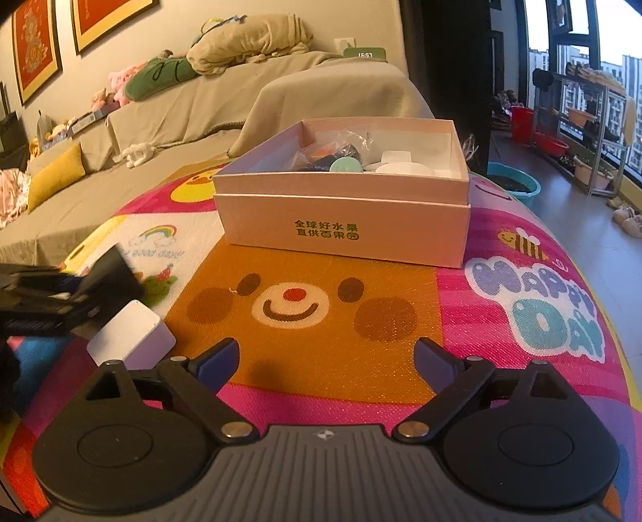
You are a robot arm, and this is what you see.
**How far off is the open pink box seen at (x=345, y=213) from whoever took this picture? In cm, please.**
20.4 centimeters

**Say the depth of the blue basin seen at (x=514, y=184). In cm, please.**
128.1 centimeters

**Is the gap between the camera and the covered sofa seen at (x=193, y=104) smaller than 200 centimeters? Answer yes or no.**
yes

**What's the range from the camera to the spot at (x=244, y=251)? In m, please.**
0.256 meters

